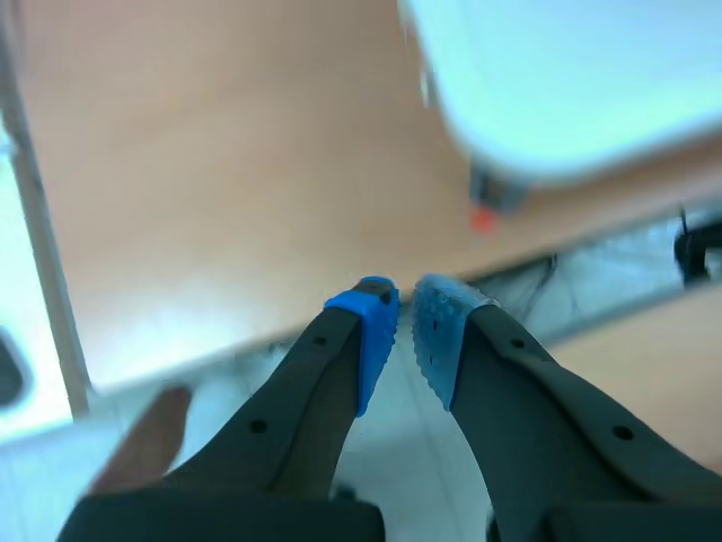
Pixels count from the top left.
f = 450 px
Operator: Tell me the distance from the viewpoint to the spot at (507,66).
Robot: That's 22.1 centimetres.
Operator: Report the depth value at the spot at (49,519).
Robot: The camera is 134.4 centimetres from the spot at (49,519).
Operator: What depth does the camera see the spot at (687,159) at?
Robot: Somewhere near 40.0 centimetres.
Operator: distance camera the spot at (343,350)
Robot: I'd estimate 9.0 centimetres.
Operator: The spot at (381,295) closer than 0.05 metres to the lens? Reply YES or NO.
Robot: NO
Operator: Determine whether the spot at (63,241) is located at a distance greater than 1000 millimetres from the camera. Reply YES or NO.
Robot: NO
